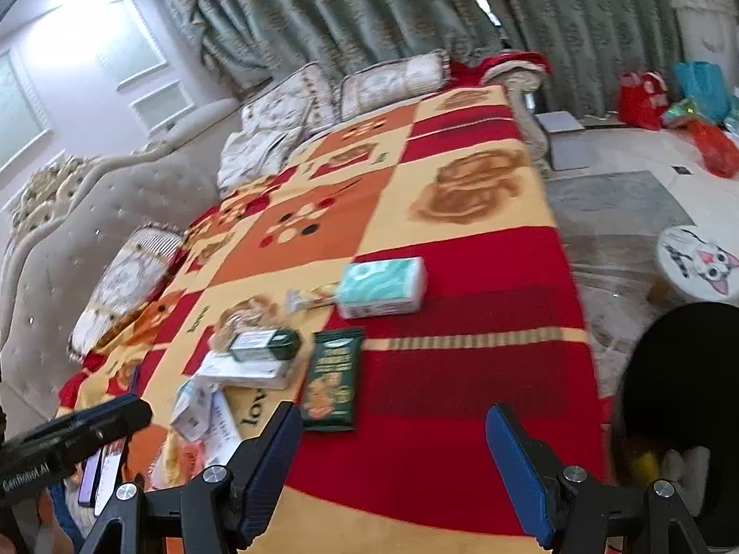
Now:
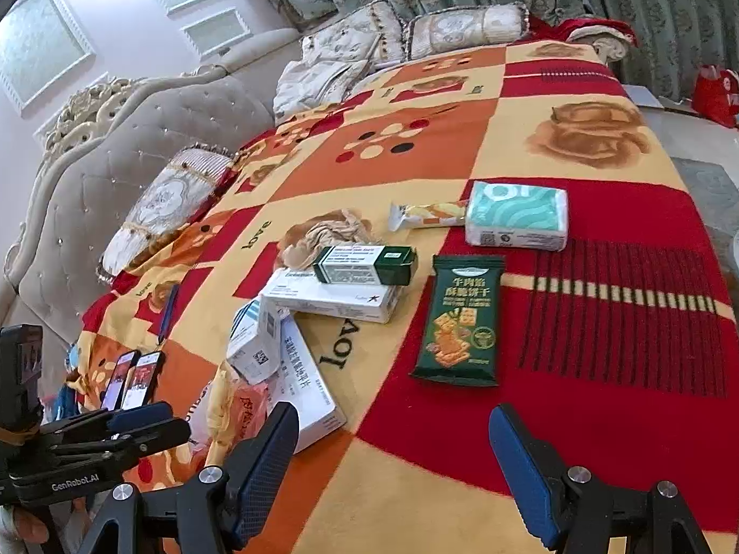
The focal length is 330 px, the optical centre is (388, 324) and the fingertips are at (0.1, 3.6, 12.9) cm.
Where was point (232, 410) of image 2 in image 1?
[181, 462]
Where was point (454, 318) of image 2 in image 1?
[323, 381]
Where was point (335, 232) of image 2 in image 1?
[245, 320]
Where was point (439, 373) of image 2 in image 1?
[314, 424]
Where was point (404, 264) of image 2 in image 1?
[287, 344]
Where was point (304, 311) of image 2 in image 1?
[228, 384]
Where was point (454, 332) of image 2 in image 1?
[323, 392]
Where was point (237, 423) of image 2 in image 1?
[185, 471]
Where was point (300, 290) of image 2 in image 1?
[222, 369]
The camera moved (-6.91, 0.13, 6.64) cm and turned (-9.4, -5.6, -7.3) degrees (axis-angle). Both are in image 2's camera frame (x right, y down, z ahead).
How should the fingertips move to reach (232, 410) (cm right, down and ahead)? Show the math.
In image 1: (181, 462)
Lens distortion: too large to triangulate
Estimated depth ≈ 20.7 cm
Right of the camera ≈ -10.9 cm
Down from the camera ≈ 6.0 cm
From the fingertips = (right, down, depth) − fingertips = (-10.9, 6.0, 20.7) − (0.1, 3.6, 12.9) = (-11.0, 2.4, 7.8) cm
Is that point where the fingertips would close? no
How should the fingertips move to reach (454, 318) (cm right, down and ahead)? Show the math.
In image 1: (323, 381)
Lens distortion: small
Without the rotation = (323, 381) rotated by (9.4, 5.6, 7.3) degrees = (353, 320)
Shift in x = 353 − 454 = -101 px
Pixels from centre = 353 − 388 = -35 px
Depth = (focal length × move right − pixels from centre × move ahead) / shift = (330 × (-6.91) − (-35) × 6.64) / (-101) = (-2280.3 − (-232.4)) / (-101) = -2047.9 / (-101) = 20.3 cm
Right of the camera = (x − centre x) × depth / focal length = (454 − 388) × 20.3 / 330 = 4.1 cm
Down from the camera = (y − centre y) × depth / focal length = (318 − 324) × 20.3 / 330 = -0.4 cm
From the fingertips = (right, down, depth) − fingertips = (4.1, -0.4, 20.3) − (0.1, 3.6, 12.9) = (4.0, -4.0, 7.4) cm
Is that point where the fingertips would close? no
